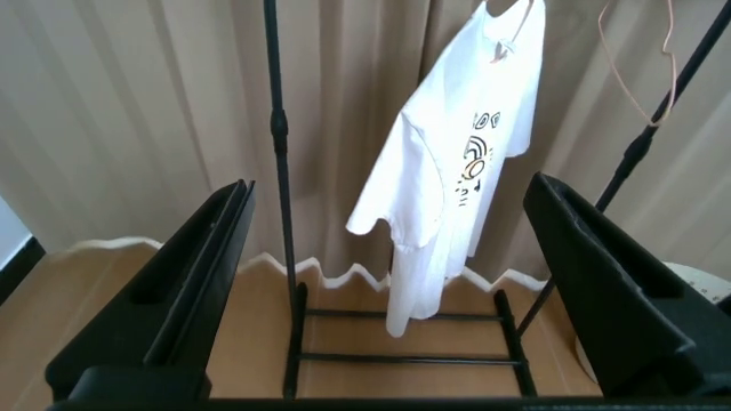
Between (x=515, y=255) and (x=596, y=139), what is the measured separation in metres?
0.532

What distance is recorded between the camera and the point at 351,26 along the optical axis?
83.8 centimetres

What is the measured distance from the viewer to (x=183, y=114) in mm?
1052

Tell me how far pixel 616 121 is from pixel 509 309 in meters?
0.727

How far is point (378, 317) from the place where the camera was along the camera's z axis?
135.3 cm

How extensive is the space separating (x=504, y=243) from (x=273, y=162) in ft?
2.740

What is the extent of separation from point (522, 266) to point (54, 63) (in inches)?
64.51

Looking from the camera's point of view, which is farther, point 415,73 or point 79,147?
point 79,147

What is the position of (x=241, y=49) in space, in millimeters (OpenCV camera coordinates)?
(-285, -369, 893)

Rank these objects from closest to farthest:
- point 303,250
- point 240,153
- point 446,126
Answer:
point 446,126, point 240,153, point 303,250

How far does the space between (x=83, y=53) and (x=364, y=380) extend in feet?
3.952

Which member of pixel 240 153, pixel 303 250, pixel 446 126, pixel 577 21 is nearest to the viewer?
pixel 446 126

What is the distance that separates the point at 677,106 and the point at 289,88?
100.6 cm

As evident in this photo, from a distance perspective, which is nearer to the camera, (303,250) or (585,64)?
(585,64)

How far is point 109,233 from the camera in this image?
143.1cm

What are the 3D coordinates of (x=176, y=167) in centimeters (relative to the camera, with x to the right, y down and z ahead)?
(-58.3, -11.7, 118.3)

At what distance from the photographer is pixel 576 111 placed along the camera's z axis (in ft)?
3.171

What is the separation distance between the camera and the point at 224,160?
1111 millimetres

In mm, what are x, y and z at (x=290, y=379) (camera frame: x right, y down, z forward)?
(-218, 541, 1151)

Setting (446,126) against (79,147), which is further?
(79,147)

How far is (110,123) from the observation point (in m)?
1.082

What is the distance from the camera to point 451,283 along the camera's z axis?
149.2 cm

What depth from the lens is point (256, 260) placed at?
1.483m
